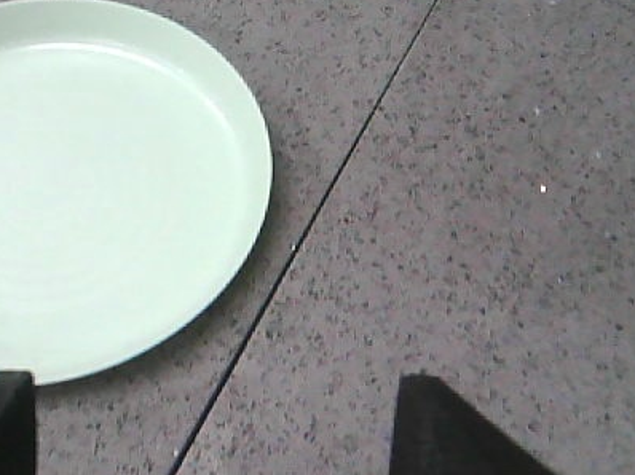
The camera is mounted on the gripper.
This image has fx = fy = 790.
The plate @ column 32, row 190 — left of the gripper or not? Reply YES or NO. YES
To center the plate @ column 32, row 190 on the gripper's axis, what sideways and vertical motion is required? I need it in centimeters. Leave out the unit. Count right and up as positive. (-7.4, -2.9)
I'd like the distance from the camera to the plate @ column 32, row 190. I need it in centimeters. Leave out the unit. 32.3
